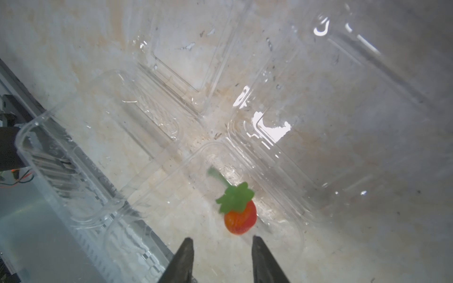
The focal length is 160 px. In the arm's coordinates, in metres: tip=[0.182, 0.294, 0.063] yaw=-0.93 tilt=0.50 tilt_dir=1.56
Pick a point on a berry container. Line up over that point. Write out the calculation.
Berry container: pixel (191, 196)
Where the gripper would land: (247, 199)
Gap right in the picture ≈ -0.059 m
Gap up in the picture ≈ -0.009 m
Picture right, in the arm's axes = (cos(yaw), sin(yaw)) = (cos(-0.93), sin(-0.93)) = (0.598, -0.802)
Picture up, in the arm's axes = (-sin(yaw), cos(yaw)) = (0.802, 0.598)
Move = gap right * picture right + gap up * picture up = -0.059 * (0.598, -0.802) + (-0.009) * (0.802, 0.598) = (-0.042, 0.042) m
Goal = tip + move = (0.182, 0.294) + (-0.042, 0.042) = (0.140, 0.336) m
Length of the move = sqrt((-0.042)^2 + 0.042^2) = 0.059 m
Lined up already (within 0.02 m)? 0.059 >= 0.02, so no
